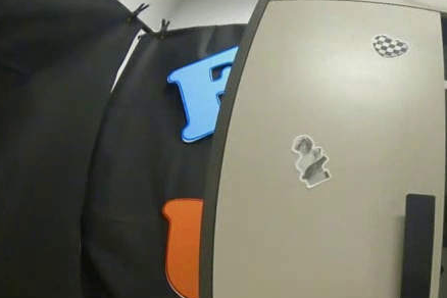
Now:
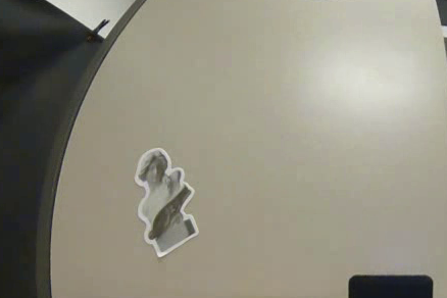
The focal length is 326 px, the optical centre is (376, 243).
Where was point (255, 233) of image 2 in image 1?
[360, 179]
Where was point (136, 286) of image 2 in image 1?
[291, 202]
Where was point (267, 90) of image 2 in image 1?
[364, 114]
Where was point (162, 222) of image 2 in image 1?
[311, 172]
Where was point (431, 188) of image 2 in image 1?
[435, 166]
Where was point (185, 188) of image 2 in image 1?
[324, 156]
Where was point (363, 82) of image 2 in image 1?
[408, 116]
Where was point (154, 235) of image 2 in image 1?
[305, 177]
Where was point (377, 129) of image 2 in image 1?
[413, 139]
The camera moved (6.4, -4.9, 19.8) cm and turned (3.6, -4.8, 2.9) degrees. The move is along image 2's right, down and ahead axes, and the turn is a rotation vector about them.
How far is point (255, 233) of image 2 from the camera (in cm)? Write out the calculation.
Match in image 1: (360, 179)
Lens distortion: too large to triangulate
Depth ≈ 14.2 cm
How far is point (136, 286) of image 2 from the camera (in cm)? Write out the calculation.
Match in image 1: (291, 202)
Lens distortion: too large to triangulate
Depth ≈ 13.6 cm
